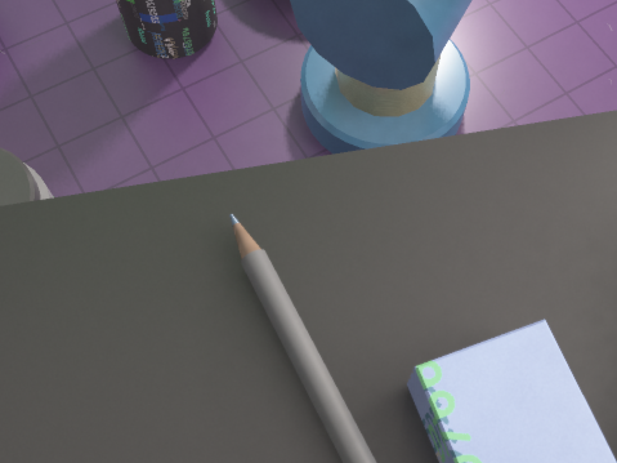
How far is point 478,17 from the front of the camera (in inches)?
26.35

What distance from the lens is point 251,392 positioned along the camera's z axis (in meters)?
0.230

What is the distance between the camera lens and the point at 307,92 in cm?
59.6

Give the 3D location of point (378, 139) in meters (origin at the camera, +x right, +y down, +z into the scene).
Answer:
(0.052, -0.068, 0.576)

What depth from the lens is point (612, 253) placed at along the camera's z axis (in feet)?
0.815

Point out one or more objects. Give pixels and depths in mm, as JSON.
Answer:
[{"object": "pen", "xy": [331, 408], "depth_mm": 219}]

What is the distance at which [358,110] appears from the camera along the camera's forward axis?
587 millimetres

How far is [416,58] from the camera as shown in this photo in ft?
1.568

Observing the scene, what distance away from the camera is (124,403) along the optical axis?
0.752 feet

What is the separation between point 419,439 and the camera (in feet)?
0.733

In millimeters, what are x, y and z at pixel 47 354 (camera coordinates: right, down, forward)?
(-79, 37, 236)
